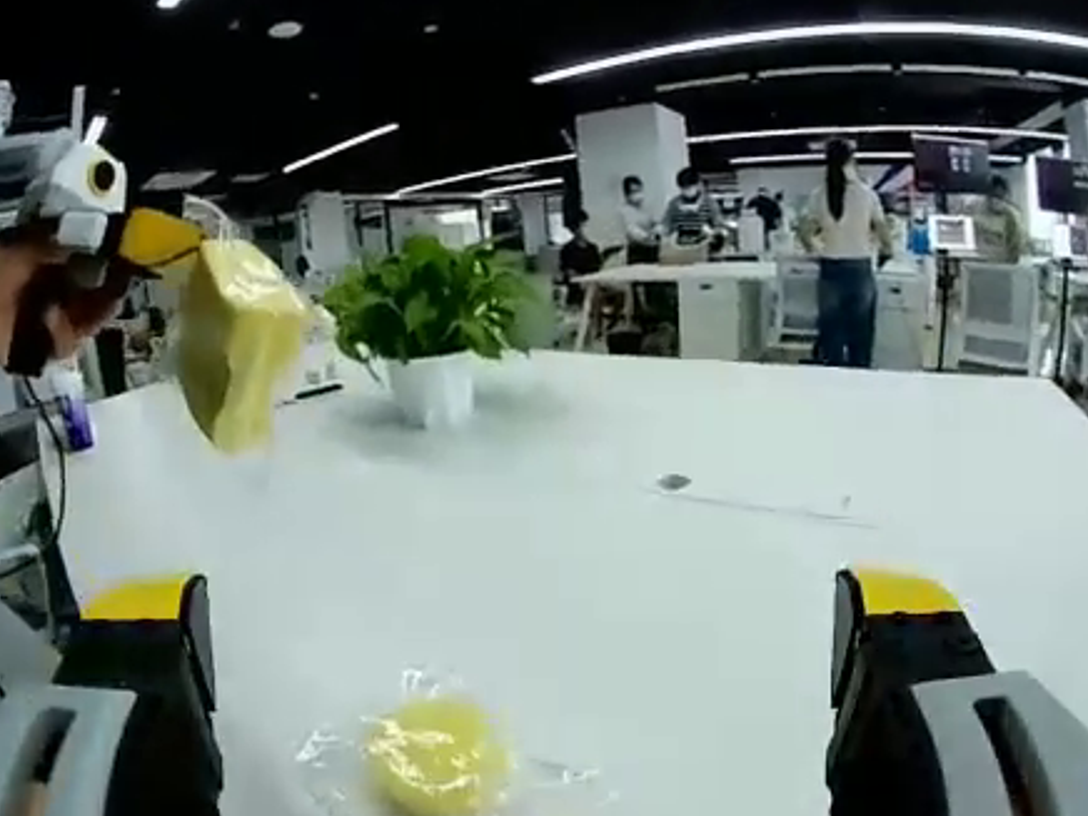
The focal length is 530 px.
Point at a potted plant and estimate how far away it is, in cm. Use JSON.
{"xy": [427, 308], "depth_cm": 80.0}
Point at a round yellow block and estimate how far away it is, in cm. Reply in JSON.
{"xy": [437, 759], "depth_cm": 22.0}
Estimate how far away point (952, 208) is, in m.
2.435
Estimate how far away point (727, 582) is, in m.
0.407
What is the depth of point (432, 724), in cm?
24.5
